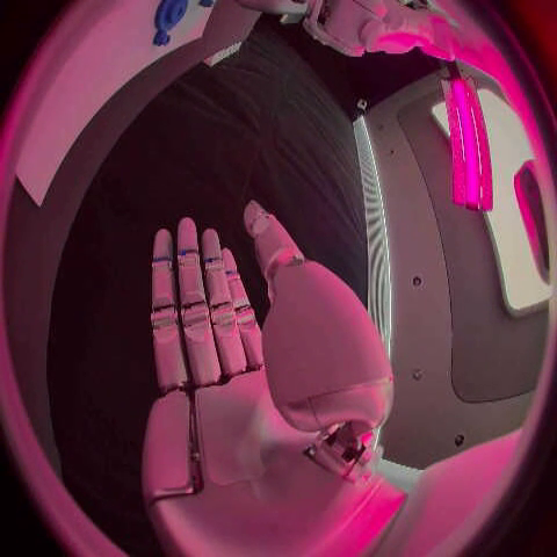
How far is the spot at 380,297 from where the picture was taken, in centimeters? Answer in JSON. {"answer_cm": 117.6}
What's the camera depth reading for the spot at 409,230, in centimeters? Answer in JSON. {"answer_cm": 116.7}
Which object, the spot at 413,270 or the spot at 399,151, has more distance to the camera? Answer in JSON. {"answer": "spot at 399,151"}
